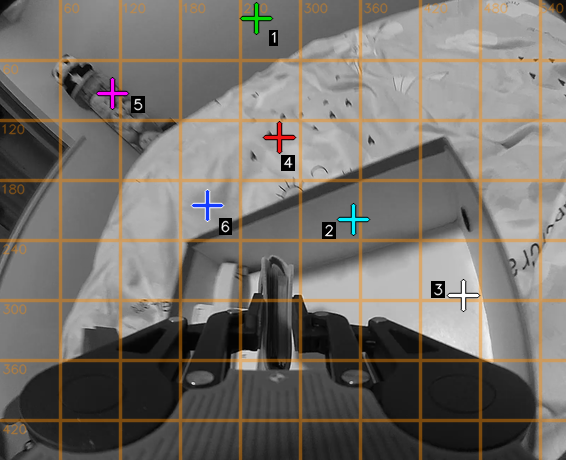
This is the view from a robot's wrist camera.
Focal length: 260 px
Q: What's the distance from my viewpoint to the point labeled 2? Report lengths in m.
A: 0.250
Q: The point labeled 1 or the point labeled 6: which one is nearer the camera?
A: point labeled 6
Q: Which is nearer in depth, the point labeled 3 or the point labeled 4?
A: point labeled 3
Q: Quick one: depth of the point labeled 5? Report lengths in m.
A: 1.359
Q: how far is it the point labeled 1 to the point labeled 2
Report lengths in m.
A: 1.732
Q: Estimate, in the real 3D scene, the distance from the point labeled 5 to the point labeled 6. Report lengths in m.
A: 1.771
